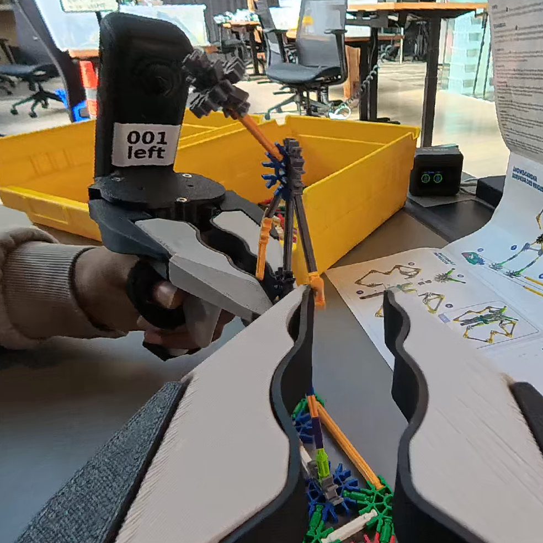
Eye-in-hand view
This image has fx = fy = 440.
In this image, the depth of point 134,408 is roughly 32.7 centimetres.
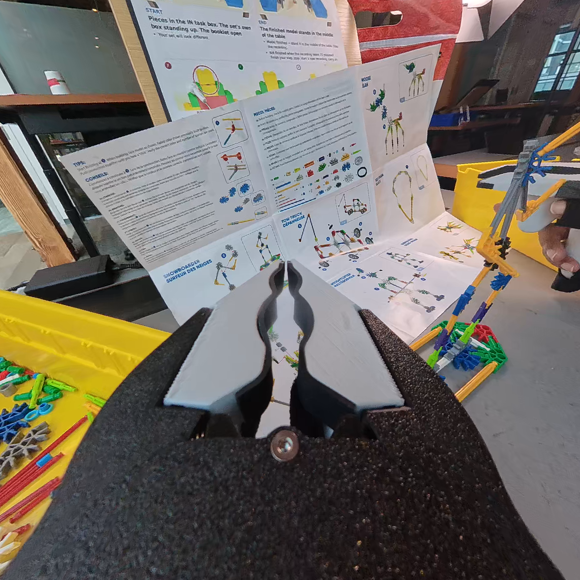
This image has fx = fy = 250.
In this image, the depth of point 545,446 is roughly 17.9 centimetres.
